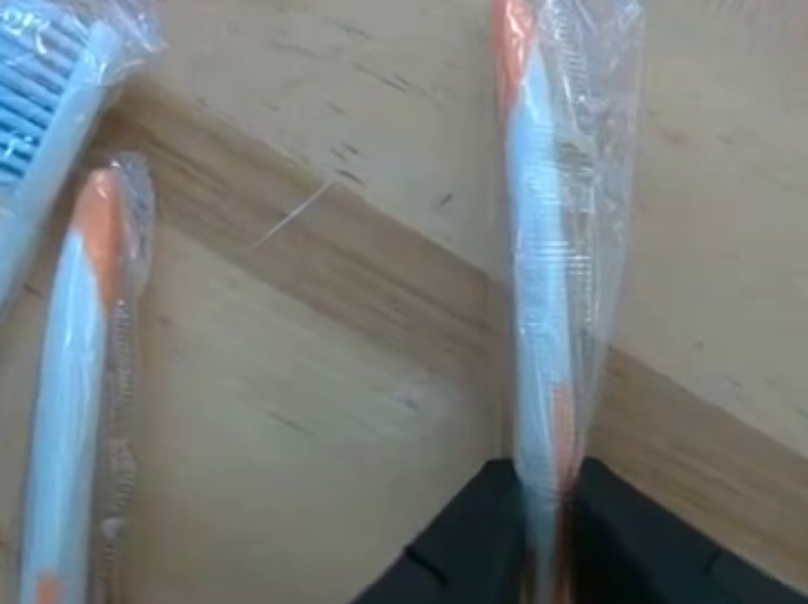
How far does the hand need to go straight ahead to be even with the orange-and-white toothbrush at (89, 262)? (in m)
0.012 m
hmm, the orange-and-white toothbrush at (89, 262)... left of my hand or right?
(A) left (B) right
A
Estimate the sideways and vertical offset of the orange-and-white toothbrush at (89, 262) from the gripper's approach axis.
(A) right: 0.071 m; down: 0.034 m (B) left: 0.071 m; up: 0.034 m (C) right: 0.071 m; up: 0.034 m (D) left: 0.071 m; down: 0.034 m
B
